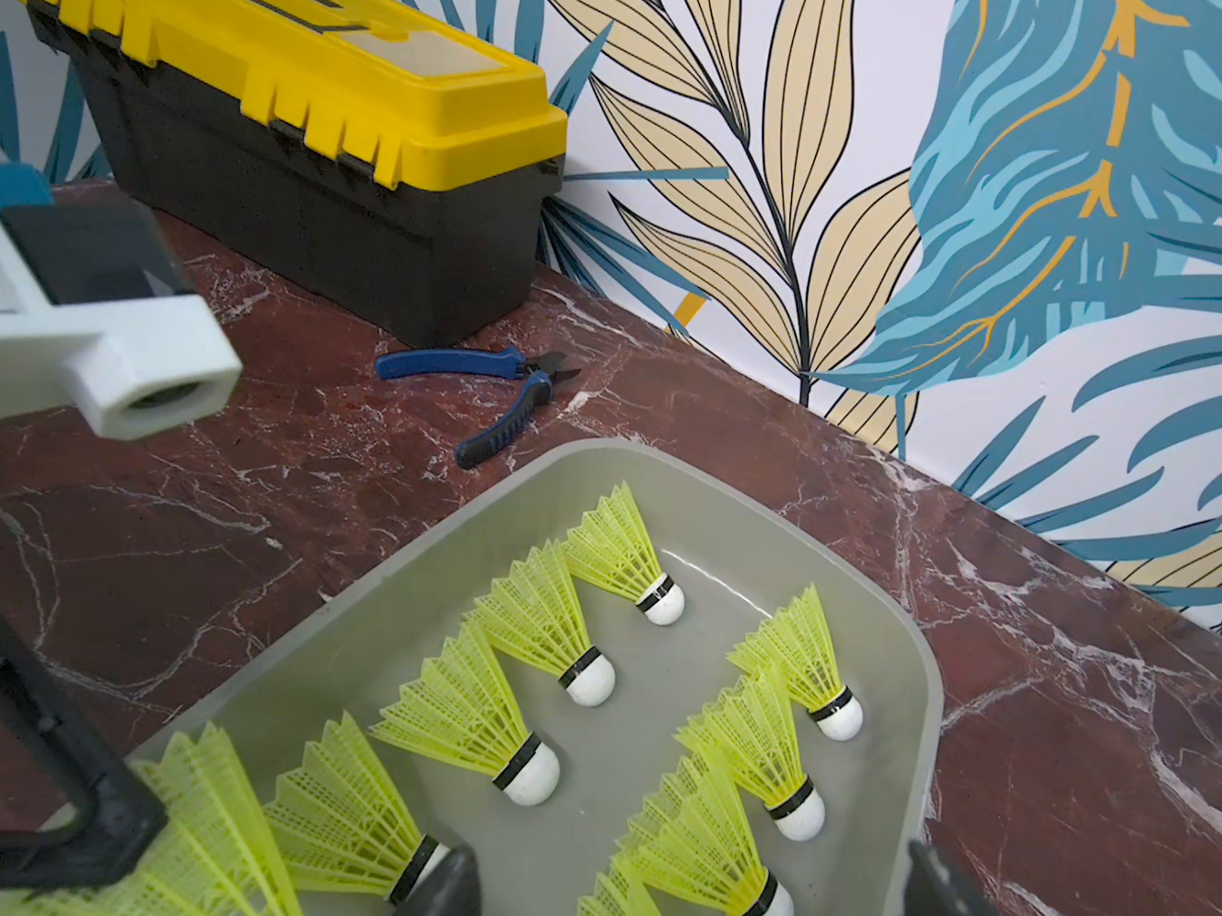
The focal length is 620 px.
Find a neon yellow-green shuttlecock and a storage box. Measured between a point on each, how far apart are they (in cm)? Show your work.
Neon yellow-green shuttlecock: at (452, 718), depth ≈ 26.4 cm
Storage box: at (306, 117), depth ≈ 39.2 cm
Gap across the image ≈ 35.1 cm
Depth gap = 39.2 − 26.4 = 12.8 cm
Distance = √(gap across the image² + depth gap²) = √(35.1² + 12.8²) = 37.4 cm
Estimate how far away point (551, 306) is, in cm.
60.2
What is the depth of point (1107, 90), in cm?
42.8
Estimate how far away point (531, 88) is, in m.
0.45
